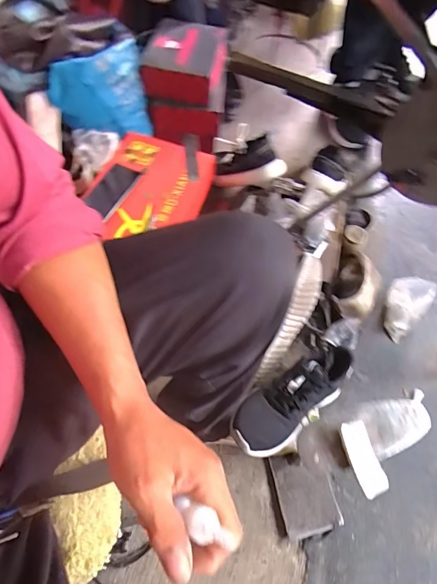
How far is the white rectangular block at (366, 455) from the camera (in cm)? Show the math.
Edge pixels: (347, 422), (379, 495)
Physical size ≈ 8.1 cm
Apparent size = √((379 − 347)² + (495 − 422)²) = 80 px
Focal length ≈ 380 px
Depth = focal length × physical size ÷ apparent size = 380 × 8.1 ÷ 80 = 38.5 cm
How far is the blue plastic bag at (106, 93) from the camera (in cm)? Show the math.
Edge pixels: (47, 95), (145, 95)
Physical size ≈ 22.6 cm
Apparent size = 145 − 47 = 98 px
Depth = focal length × physical size ÷ apparent size = 380 × 22.6 ÷ 98 = 87.6 cm
